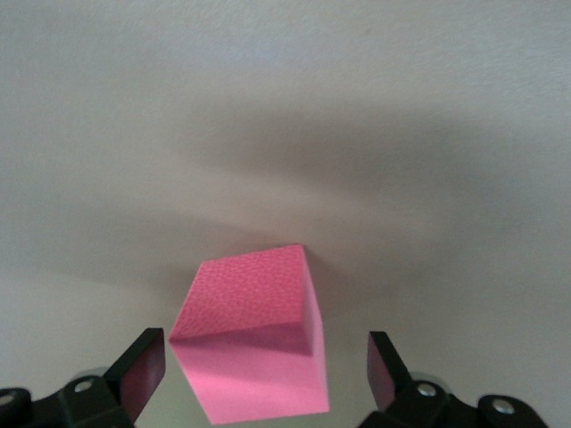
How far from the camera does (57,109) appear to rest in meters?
0.16

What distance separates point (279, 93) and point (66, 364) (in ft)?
0.75

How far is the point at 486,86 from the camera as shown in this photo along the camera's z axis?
0.15 m

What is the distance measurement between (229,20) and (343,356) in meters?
0.20

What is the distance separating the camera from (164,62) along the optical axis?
0.15 metres

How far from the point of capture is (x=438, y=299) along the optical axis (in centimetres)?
20.3

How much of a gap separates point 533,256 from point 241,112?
0.17 metres

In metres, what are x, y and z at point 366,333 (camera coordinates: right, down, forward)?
(0.049, 0.072, 0.215)

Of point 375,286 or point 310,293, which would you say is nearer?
point 310,293

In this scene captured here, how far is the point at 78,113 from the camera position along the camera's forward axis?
163 millimetres

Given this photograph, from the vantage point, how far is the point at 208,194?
179 millimetres

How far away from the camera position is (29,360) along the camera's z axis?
232 mm

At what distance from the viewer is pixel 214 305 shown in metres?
0.15

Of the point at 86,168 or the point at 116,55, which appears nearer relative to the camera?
the point at 116,55

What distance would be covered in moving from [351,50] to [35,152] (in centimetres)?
16.1

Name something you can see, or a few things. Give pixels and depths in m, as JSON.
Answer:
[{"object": "red block", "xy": [253, 343], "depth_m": 0.137}]

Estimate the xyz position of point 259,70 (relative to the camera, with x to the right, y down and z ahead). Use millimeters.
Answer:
(-13, -65, 153)

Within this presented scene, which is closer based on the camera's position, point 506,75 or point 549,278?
point 506,75
